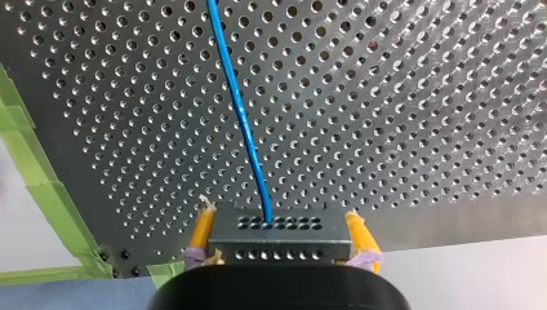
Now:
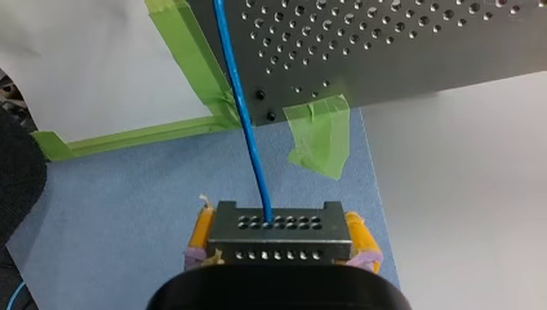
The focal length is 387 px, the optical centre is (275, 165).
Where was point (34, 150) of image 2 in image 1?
out of view
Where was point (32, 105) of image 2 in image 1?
out of view
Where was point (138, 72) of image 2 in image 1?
[12, 229]
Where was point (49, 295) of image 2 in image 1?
out of view
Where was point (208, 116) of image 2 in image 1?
[77, 266]
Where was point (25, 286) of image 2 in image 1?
out of view
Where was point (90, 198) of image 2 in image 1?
out of view
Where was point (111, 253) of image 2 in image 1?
out of view
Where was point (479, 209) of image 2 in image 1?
out of view
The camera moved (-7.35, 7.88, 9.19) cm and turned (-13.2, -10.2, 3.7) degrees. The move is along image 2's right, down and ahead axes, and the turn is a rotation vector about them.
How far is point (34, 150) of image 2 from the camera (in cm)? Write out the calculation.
Same point in image 1: out of view, so can't triangulate
Estimated depth: about 54.3 cm
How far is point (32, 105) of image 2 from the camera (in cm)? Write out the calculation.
Same point in image 1: out of view, so can't triangulate
Estimated depth: about 50.8 cm
